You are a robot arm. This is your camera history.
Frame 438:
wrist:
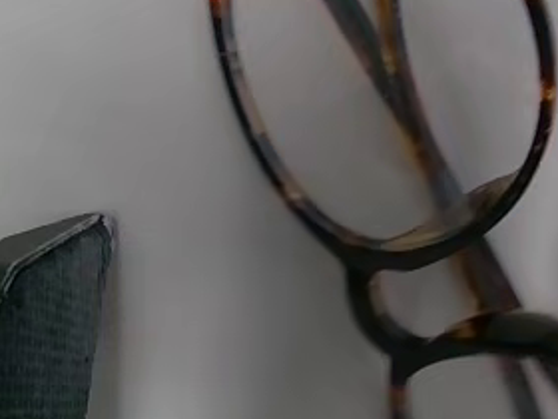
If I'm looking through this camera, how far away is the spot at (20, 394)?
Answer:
7.3 cm
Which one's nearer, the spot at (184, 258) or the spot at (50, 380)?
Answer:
the spot at (50, 380)
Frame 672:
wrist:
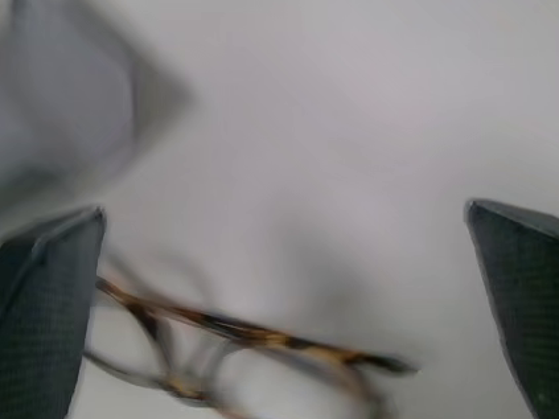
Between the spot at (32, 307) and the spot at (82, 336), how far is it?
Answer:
2.2 cm
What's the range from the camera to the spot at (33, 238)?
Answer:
7.2 cm
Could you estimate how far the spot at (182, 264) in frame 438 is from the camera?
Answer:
10.9 cm
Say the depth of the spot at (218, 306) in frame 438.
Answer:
11.2 cm
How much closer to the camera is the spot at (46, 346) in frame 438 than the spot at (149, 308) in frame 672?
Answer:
12.4 cm
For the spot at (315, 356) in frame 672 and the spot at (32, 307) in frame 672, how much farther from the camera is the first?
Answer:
11.7 cm
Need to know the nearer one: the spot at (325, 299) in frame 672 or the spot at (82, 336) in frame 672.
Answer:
the spot at (82, 336) in frame 672
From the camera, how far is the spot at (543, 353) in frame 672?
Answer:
8.1 cm
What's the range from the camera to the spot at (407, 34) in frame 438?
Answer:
12.8 cm
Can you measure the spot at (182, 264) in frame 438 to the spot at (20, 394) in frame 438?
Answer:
3.9 cm
